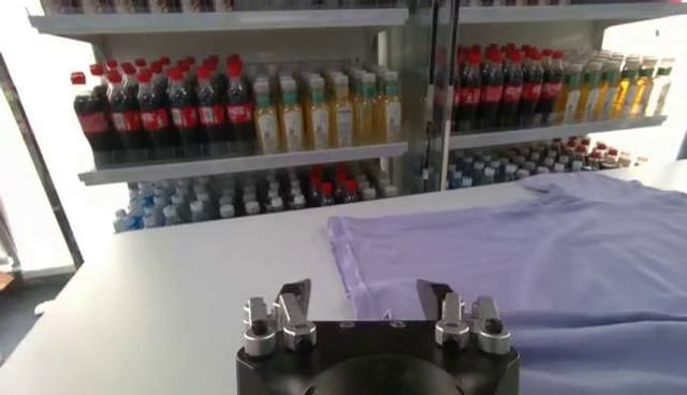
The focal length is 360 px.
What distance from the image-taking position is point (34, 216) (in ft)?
4.907

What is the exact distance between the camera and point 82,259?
35.71 inches

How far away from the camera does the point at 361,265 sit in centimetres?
38.8

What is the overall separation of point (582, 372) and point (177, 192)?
3.566 feet

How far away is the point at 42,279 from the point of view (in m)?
1.611

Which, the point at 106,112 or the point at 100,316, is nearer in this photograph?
the point at 100,316

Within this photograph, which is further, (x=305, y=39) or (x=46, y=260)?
(x=46, y=260)

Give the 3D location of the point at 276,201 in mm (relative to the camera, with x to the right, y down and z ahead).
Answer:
(-201, -6, 1062)

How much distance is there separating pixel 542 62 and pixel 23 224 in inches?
82.46

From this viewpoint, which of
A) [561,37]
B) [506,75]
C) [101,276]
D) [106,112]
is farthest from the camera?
[561,37]

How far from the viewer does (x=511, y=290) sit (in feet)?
1.138

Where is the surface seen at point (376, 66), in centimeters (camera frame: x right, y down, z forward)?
(10.2, -43.0, 110.8)

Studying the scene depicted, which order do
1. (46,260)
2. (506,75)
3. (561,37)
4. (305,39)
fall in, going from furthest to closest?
(46,260)
(561,37)
(305,39)
(506,75)

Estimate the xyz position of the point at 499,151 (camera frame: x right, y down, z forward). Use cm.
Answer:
(61.5, -20.2, 139.0)

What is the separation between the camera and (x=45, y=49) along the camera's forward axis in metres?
1.169

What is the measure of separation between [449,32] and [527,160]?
689 mm

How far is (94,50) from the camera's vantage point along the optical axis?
1093mm

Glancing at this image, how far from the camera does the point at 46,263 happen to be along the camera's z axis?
1.592m

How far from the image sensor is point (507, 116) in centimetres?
112.7

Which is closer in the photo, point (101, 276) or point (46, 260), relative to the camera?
point (101, 276)

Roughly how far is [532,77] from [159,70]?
3.623 ft

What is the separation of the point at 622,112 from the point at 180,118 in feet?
4.640

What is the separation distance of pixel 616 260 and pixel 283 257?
1.213 ft
